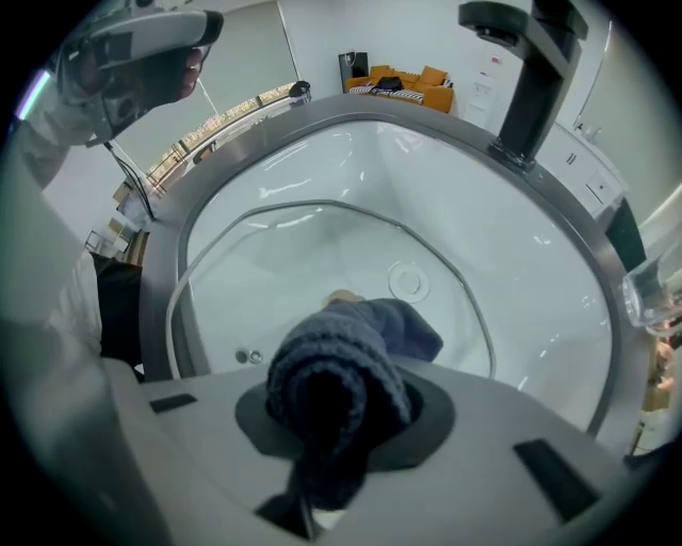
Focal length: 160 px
> Determine whether the spot at pixel (427,217) or the spot at pixel (458,355) is closer to the camera.
the spot at pixel (458,355)
> Tell me how far it is between the spot at pixel (274,130) and the spot at pixel (286,187). Roughly is fine. Spell it out.
eleven centimetres
> Which is farther out, the spot at pixel (274,130) or the spot at pixel (481,220)?
the spot at pixel (274,130)
> what is distance of the spot at pixel (396,149) to the camera
Roughly is fine. Spell it out.
nineteen centimetres
> How much is the distance from the spot at pixel (396,149) to the spot at pixel (481,220)? Roughly is fine. Spell it out.
fifteen centimetres
